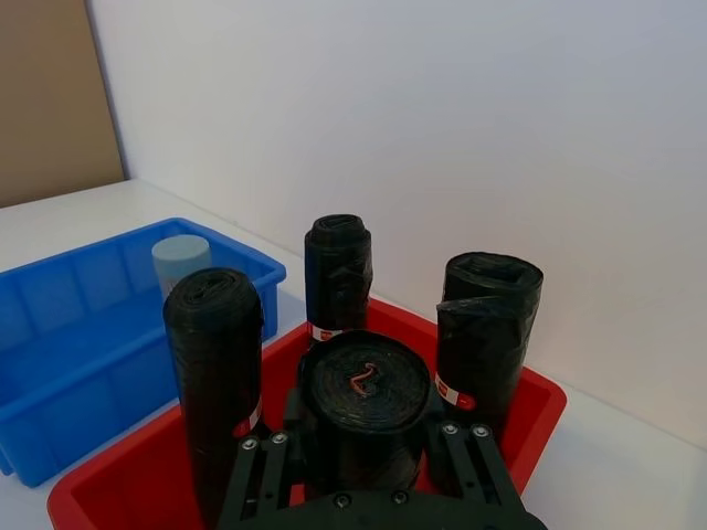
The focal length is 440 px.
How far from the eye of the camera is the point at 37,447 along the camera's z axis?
0.264m

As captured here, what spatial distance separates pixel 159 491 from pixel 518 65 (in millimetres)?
359

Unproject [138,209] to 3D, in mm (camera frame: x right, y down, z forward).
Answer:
(-322, -85, 653)

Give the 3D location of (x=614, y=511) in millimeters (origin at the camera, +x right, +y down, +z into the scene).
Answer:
(169, 158, 276)

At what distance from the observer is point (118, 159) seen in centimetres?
75.7

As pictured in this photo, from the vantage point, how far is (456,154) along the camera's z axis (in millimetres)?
362

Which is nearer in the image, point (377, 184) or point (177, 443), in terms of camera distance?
point (177, 443)

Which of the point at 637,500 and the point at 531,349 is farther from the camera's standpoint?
the point at 531,349

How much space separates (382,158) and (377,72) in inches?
2.97

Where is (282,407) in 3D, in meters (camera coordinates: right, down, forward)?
(-0.051, 0.103, 0.315)

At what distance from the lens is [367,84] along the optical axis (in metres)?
0.393

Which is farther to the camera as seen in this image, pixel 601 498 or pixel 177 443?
pixel 601 498

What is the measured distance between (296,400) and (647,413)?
1.062 ft

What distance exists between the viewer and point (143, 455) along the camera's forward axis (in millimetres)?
231

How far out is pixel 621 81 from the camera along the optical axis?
0.890 ft

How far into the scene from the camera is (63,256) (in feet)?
1.287

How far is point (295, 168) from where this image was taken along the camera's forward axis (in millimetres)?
496

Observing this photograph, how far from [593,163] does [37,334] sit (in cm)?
48.3

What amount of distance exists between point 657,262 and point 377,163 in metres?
0.242

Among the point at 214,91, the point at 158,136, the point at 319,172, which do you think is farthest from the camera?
the point at 158,136

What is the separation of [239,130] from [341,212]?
7.06 inches

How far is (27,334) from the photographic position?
0.387 metres

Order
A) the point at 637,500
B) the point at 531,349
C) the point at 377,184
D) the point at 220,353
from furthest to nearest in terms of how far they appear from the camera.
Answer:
the point at 377,184
the point at 531,349
the point at 637,500
the point at 220,353
